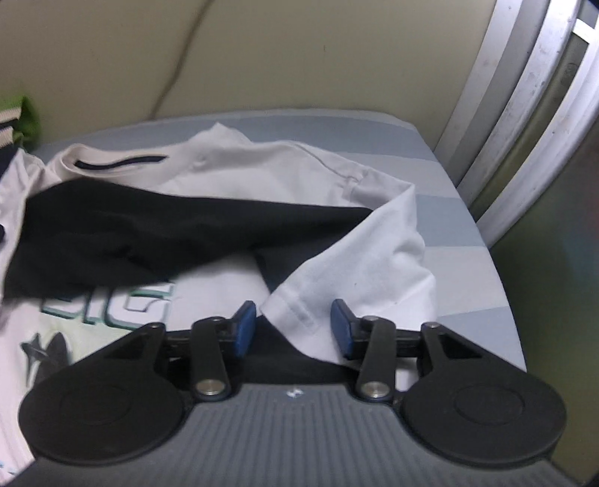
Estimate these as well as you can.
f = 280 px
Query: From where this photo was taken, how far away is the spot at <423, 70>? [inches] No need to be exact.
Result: 14 in
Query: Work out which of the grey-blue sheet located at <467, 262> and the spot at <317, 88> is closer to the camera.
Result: The grey-blue sheet located at <467, 262>
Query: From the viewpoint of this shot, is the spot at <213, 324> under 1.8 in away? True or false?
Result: False
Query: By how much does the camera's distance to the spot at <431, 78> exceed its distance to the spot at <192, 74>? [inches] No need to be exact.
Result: 2 in
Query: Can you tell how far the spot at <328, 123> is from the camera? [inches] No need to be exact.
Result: 14 in
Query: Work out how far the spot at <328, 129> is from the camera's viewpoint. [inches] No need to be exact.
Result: 13 in
